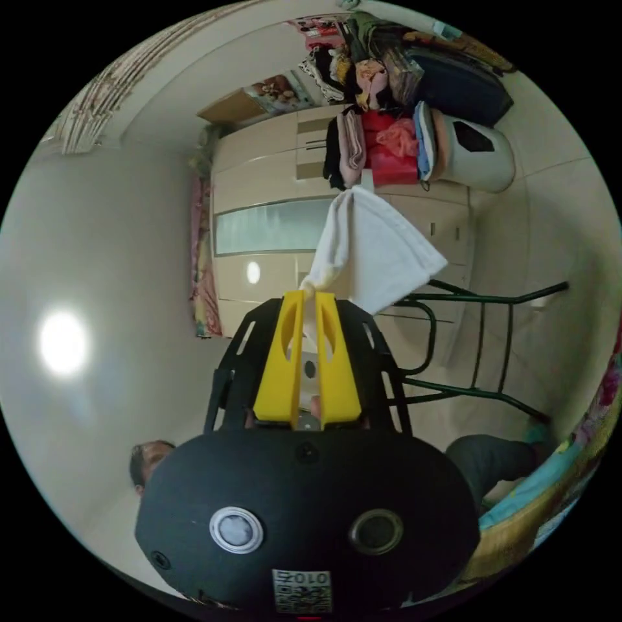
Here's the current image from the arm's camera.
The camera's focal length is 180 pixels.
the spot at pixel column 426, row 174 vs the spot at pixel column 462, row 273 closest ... the spot at pixel column 426, row 174
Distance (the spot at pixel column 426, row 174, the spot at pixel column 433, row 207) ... 0.42 metres
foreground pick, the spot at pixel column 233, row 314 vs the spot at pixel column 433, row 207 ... the spot at pixel column 433, row 207
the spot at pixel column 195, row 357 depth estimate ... 2.34 metres
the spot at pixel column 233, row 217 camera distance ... 1.52 metres
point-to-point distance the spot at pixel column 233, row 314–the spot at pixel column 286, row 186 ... 1.42 metres
